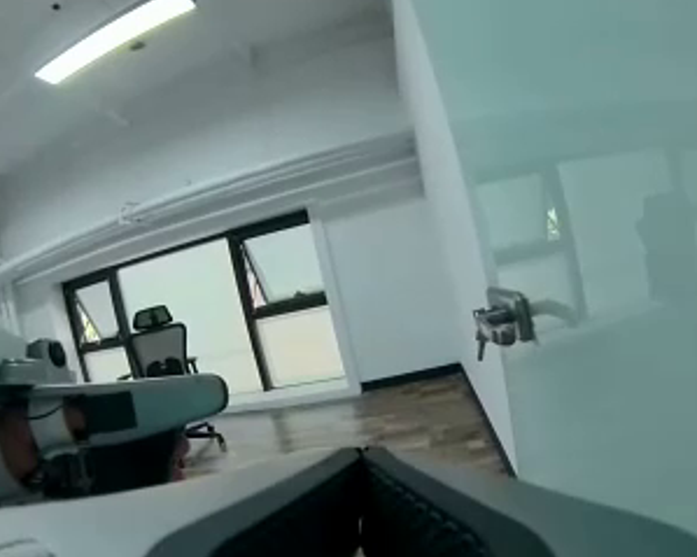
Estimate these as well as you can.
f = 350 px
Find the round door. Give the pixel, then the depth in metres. not in view
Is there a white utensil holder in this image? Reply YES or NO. NO
